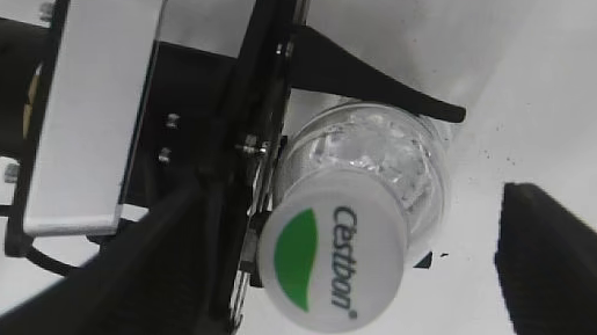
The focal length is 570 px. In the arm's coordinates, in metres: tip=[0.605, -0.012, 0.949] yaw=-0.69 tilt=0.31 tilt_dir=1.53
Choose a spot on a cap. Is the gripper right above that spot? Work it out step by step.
Cap: pixel (332, 260)
Where the gripper would land: (354, 229)
Gap right in the picture ~ -0.003 m
Gap up in the picture ~ -0.003 m
Picture right, in the arm's axes = (cos(yaw), sin(yaw)) = (cos(-0.69), sin(-0.69)) = (0.771, -0.637)
Picture up, in the arm's axes = (-sin(yaw), cos(yaw)) = (0.637, 0.771)
Move = gap right * picture right + gap up * picture up = -0.003 * (0.771, -0.637) + (-0.003) * (0.637, 0.771) = (-0.004, 0.000) m
Target = tip + move = (0.605, -0.012) + (-0.004, 0.000) = (0.601, -0.012) m
Distance to move = sqrt((-0.004)**2 + 0.000**2) = 0.004 m
Lined up (within 0.02 m)? 0.004 < 0.02, so yes
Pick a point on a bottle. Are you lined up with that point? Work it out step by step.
Bottle: pixel (375, 160)
Where the gripper would land: (354, 229)
Gap right in the picture ~ -0.005 m (measured in the arm's xy plane; from this camera angle, the point appears right of the landing spot)
Gap up in the picture ~ -0.004 m
Picture right, in the arm's axes = (cos(yaw), sin(yaw)) = (cos(-0.69), sin(-0.69)) = (0.771, -0.637)
Picture up, in the arm's axes = (-sin(yaw), cos(yaw)) = (0.637, 0.771)
Move = gap right * picture right + gap up * picture up = -0.005 * (0.771, -0.637) + (-0.004) * (0.637, 0.771) = (-0.006, 0.000) m
Target = tip + move = (0.605, -0.012) + (-0.006, 0.000) = (0.599, -0.012) m
Distance to move = sqrt((-0.006)**2 + 0.000**2) = 0.006 m
Lined up (within 0.02 m)? 0.006 < 0.02, so yes
